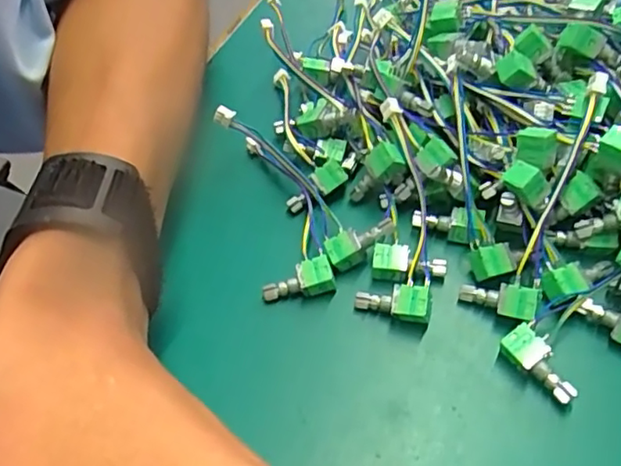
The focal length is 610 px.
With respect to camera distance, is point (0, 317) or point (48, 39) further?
point (48, 39)

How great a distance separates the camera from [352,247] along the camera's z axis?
0.239m

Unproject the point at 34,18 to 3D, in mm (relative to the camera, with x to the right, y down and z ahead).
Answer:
(-123, -96, 270)

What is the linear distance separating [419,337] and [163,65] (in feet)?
0.504

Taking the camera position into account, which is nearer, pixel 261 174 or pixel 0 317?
pixel 0 317

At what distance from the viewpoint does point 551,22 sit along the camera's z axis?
0.845 ft

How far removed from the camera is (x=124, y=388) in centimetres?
14.9

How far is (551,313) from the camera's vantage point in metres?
0.220

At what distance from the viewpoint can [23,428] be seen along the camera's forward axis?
13.6 centimetres

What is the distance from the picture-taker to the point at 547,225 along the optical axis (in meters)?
0.236

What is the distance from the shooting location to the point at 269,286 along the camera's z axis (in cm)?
23.8

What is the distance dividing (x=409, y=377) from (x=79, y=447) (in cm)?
12.0

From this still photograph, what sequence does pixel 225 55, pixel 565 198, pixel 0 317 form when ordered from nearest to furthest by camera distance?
pixel 0 317, pixel 565 198, pixel 225 55

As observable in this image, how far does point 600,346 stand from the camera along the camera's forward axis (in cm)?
21.6

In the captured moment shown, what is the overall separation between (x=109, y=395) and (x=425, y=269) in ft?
0.433

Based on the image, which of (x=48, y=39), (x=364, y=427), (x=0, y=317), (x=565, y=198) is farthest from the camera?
(x=48, y=39)

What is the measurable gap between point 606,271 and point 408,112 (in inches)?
3.98

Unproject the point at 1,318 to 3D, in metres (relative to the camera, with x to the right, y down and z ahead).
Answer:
(-0.081, 0.022, 0.159)

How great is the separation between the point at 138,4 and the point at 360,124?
0.372 feet

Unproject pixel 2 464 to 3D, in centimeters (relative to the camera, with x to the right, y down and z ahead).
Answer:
(-6.6, 5.0, 13.1)

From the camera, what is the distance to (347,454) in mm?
205

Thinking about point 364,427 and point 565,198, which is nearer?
point 364,427

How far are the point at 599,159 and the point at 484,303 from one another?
0.222ft
